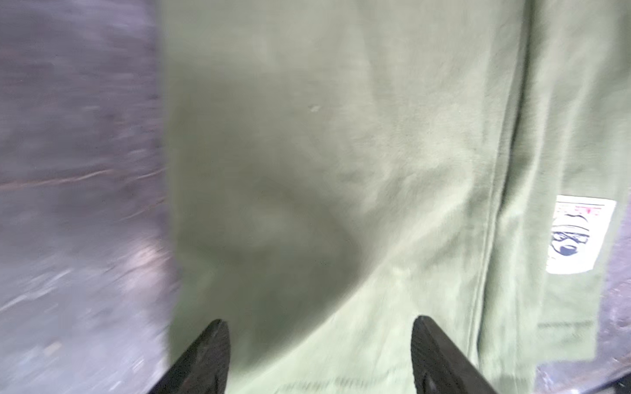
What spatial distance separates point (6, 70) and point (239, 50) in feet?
0.221

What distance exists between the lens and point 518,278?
0.157 meters

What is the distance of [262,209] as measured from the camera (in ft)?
0.382

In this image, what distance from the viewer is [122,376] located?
0.119 m

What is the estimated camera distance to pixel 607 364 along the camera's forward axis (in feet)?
0.756

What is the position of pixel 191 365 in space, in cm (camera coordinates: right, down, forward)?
(-3.1, 3.9, 7.6)

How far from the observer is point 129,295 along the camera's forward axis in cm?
11.2

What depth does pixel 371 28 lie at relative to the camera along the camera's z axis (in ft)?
0.343

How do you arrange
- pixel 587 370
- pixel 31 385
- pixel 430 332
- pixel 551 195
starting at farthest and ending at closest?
pixel 587 370
pixel 551 195
pixel 31 385
pixel 430 332

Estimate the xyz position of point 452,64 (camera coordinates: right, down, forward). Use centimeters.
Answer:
(5.6, -5.1, 11.5)

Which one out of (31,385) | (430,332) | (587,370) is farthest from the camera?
(587,370)

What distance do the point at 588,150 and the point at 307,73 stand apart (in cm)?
15.9

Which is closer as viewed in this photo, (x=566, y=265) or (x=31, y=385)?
(x=31, y=385)

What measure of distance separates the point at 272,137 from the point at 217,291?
0.062m

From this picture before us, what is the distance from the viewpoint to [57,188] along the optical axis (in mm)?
97

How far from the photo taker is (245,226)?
117 millimetres

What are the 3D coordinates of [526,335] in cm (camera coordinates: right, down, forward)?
(11.6, 7.1, 16.2)

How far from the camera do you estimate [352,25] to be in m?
0.103

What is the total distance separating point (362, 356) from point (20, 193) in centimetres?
14.9

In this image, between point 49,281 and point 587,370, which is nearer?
point 49,281

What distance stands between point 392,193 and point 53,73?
4.88 inches

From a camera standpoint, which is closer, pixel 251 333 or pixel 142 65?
pixel 142 65

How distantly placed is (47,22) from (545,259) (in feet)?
0.771
